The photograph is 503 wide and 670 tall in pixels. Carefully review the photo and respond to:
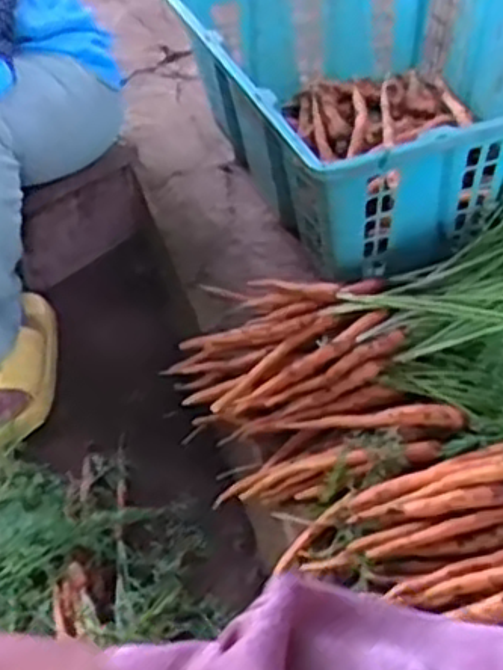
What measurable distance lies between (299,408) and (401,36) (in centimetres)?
75.9

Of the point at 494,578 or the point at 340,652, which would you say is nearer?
the point at 340,652

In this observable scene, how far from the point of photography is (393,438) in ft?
2.80

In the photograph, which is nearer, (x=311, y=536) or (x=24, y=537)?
(x=311, y=536)

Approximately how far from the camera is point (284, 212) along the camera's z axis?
3.835 ft

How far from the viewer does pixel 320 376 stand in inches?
35.35

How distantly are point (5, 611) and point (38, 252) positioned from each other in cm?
55.7

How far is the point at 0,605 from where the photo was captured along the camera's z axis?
95.0cm

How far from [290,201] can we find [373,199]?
14.1 cm

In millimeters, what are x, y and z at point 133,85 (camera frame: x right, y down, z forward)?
(-192, -408, 1527)

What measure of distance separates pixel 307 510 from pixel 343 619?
1.391 feet

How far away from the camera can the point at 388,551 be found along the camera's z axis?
807mm

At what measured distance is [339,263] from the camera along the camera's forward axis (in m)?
1.05

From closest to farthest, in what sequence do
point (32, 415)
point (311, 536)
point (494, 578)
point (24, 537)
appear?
point (494, 578), point (311, 536), point (24, 537), point (32, 415)

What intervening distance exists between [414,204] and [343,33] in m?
0.45

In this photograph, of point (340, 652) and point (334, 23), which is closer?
point (340, 652)

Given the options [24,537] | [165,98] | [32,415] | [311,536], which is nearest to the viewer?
[311,536]

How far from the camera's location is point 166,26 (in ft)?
5.13

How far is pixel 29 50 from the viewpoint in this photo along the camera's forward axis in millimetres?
1126

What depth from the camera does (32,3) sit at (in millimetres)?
1069

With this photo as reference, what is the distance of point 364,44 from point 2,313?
0.70m

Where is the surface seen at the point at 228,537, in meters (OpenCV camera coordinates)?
(-0.024, 0.218, 1.007)

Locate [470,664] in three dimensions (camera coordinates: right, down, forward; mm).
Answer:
(94, 142, 406)
